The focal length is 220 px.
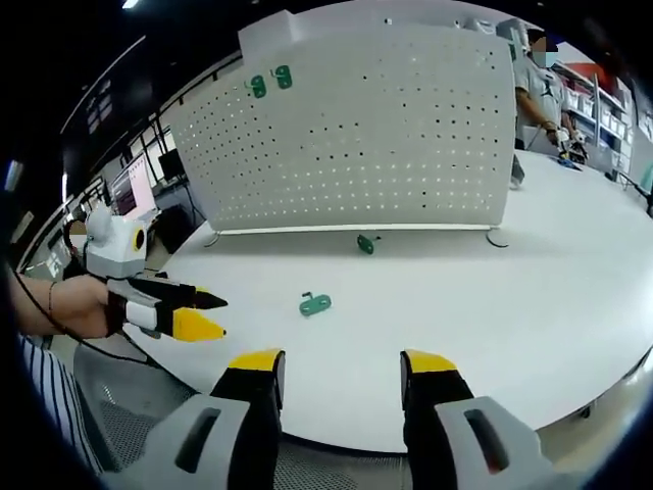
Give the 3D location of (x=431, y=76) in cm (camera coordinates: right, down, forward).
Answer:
(13.4, -25.5, 21.6)

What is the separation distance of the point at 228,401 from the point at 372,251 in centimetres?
32.1

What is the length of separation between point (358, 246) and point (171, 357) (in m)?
0.398

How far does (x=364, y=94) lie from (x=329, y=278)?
296 millimetres

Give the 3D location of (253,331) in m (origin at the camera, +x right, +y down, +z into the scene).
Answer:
(-0.125, 0.118, 0.282)

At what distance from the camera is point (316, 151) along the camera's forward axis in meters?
0.345

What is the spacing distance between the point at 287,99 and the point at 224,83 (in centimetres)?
14.6

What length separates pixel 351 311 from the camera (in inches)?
11.17

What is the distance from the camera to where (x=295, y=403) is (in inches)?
7.61

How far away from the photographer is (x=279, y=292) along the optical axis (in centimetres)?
33.6

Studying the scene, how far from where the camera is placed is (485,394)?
15.2cm

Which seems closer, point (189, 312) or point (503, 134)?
point (189, 312)

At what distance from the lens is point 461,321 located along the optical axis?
0.233 meters

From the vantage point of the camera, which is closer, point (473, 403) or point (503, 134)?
point (473, 403)

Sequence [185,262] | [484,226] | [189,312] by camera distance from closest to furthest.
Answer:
[189,312], [484,226], [185,262]

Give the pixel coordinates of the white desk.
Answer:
(531, 297)

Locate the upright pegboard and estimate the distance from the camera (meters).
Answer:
(357,134), 0.309 meters

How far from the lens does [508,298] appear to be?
23.3cm

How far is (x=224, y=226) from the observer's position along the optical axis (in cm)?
52.3
